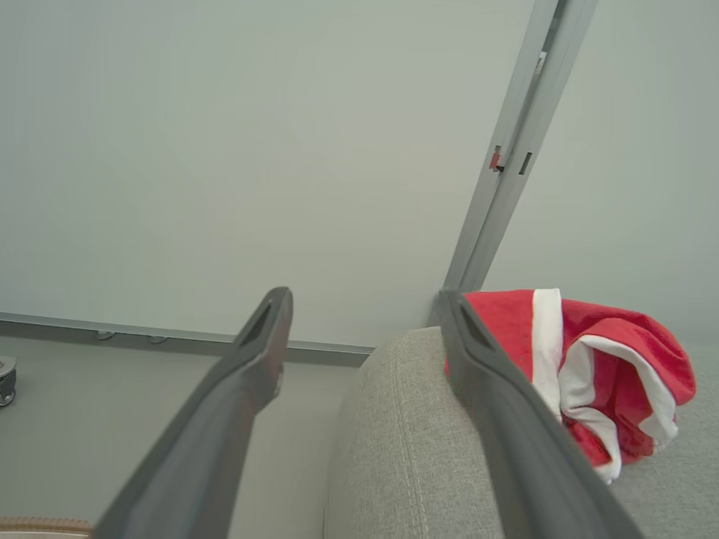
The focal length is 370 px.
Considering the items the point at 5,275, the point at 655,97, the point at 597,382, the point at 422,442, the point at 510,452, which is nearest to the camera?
the point at 510,452

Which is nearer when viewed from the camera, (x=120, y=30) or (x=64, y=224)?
(x=120, y=30)

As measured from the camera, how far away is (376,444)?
12.33 inches

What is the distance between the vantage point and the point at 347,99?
0.515 metres

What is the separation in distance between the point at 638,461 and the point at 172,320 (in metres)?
0.700

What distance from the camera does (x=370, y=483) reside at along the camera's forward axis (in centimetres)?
29.1

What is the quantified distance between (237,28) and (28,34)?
0.888ft

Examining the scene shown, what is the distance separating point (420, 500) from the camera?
0.254 m

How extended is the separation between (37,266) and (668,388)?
2.747 feet

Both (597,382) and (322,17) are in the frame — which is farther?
(322,17)

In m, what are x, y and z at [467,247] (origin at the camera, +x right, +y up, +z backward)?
(0.189, 0.038, -0.646)

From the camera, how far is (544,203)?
611 mm

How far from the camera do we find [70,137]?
0.508 metres

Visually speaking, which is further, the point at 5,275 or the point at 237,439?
the point at 5,275

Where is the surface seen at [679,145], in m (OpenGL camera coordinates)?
(0.506, 0.196, -0.572)

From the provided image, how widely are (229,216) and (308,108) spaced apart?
0.693 ft

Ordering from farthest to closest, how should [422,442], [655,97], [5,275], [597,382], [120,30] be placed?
[5,275] → [655,97] → [120,30] → [422,442] → [597,382]

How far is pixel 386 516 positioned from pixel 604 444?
15.6 centimetres

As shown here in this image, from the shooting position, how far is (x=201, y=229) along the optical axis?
59.7 centimetres

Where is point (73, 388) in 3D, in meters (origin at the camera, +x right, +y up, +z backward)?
(-0.513, -0.213, -0.633)

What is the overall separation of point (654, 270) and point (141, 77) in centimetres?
91.3

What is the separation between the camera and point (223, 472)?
0.064 metres

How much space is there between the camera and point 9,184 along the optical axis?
21.02 inches
